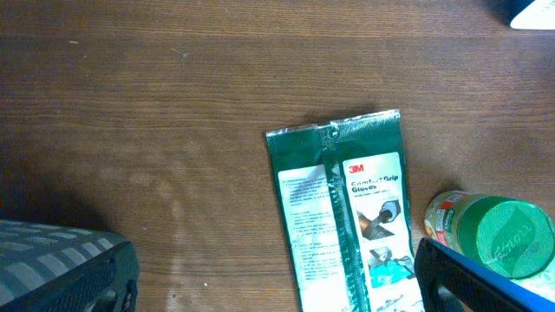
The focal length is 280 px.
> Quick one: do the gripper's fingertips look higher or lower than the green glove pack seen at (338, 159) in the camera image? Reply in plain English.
In the camera image, the gripper's fingertips appear lower than the green glove pack seen at (338, 159).
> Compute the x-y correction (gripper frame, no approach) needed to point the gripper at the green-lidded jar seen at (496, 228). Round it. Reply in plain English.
In the gripper's frame, pointing the fingers straight at the green-lidded jar seen at (496, 228) calls for a shift of 7 inches to the right and 3 inches down.
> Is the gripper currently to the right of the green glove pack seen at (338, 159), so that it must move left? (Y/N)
N
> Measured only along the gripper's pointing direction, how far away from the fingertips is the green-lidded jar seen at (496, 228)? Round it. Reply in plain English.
Approximately 4 inches.
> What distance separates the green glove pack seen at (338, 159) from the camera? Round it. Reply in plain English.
Looks like 12 inches.
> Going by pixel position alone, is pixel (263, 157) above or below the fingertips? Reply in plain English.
Pixel (263, 157) appears above the fingertips in the picture.
